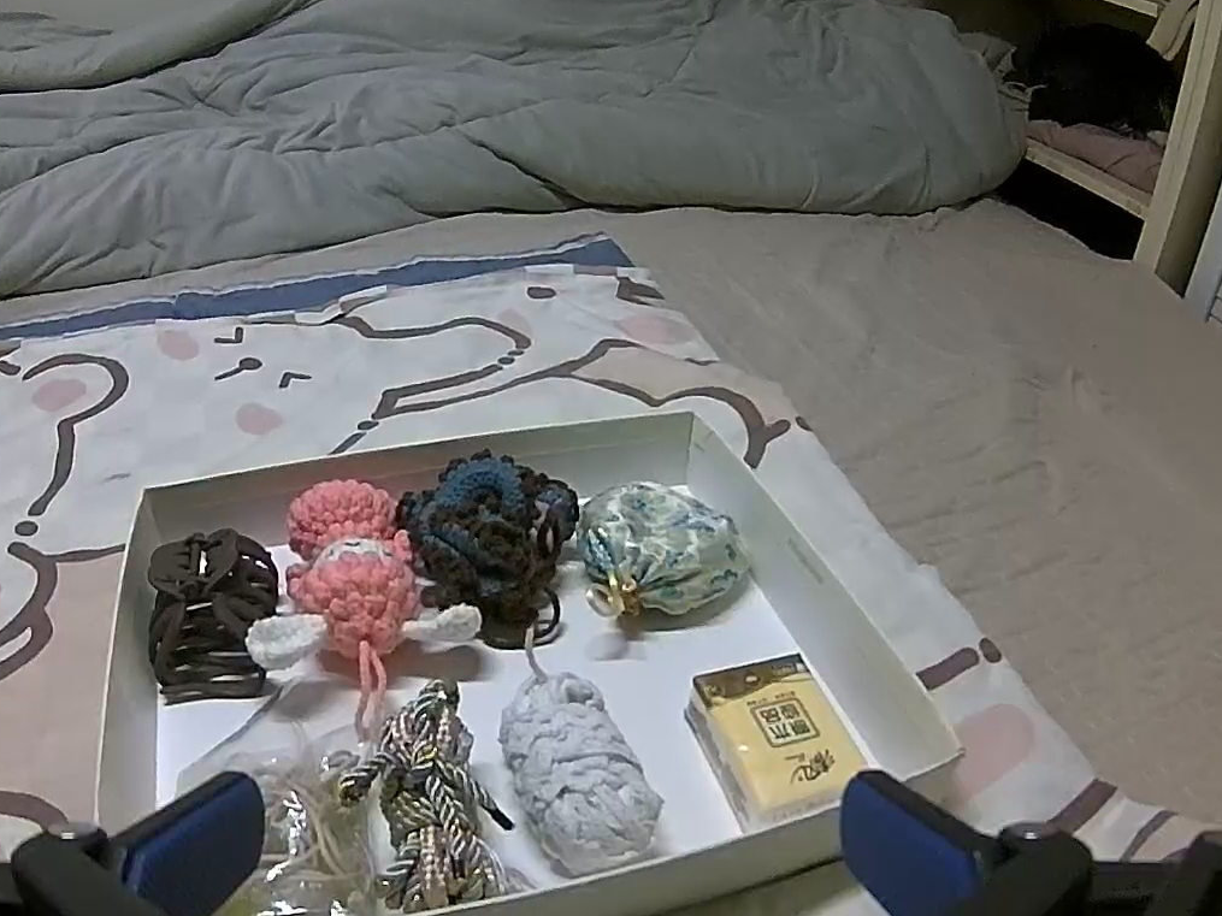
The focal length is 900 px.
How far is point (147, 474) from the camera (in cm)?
52.9
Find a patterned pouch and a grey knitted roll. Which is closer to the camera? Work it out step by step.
Patterned pouch: at (662, 554), depth: about 42.1 cm
Grey knitted roll: at (578, 770), depth: about 31.9 cm
Comparison: 31.9 < 42.1
Answer: grey knitted roll
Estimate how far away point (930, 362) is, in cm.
72.0
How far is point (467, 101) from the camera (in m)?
0.885
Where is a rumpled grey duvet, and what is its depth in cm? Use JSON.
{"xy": [301, 120], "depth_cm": 85.3}
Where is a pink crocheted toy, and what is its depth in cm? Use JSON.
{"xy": [355, 596], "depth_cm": 38.4}
